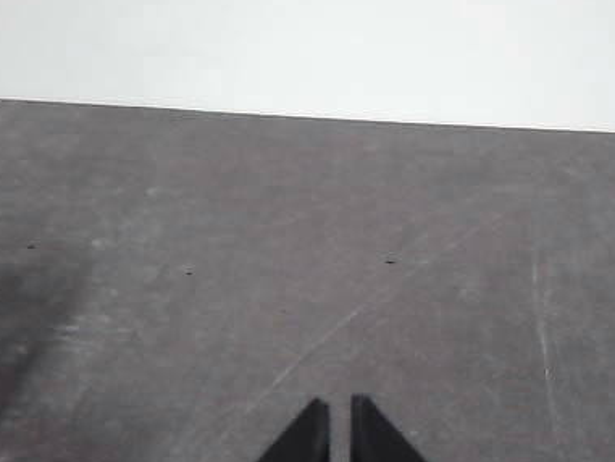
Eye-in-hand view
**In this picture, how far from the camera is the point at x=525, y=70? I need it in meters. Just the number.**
0.688

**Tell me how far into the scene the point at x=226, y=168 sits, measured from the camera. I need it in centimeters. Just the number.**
58.7

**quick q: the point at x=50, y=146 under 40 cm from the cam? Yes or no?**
no

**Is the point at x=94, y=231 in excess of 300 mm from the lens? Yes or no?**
yes

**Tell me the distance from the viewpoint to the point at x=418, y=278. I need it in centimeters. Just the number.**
44.5

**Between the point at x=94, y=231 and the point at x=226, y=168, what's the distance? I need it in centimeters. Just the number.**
14.0

